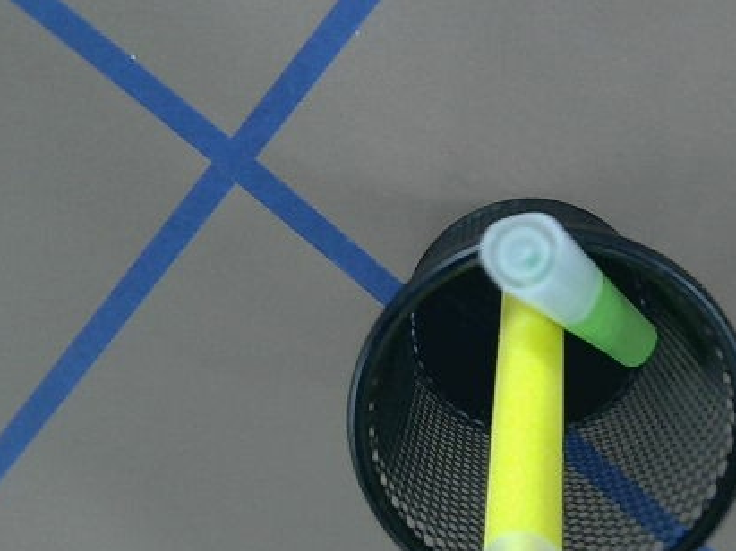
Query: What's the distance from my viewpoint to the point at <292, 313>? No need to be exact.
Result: About 0.28 meters
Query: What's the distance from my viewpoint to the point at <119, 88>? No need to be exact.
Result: About 0.27 meters
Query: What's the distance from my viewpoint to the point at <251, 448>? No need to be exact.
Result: About 0.29 meters
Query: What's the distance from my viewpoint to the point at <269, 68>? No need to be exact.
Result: About 0.27 meters
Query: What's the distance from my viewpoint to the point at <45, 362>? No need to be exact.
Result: About 0.30 meters
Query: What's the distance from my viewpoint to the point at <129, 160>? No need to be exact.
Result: About 0.28 meters
